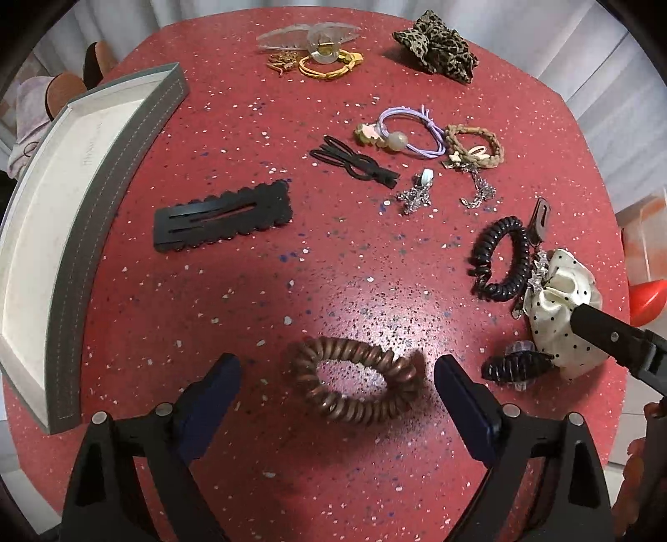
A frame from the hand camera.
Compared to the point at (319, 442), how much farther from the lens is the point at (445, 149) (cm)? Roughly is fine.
4 cm
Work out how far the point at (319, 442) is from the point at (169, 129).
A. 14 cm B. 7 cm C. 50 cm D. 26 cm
D
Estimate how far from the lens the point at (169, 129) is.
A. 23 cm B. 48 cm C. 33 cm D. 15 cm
D
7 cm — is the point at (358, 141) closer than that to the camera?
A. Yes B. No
B
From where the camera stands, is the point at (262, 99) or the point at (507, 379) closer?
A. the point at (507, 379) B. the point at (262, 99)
A
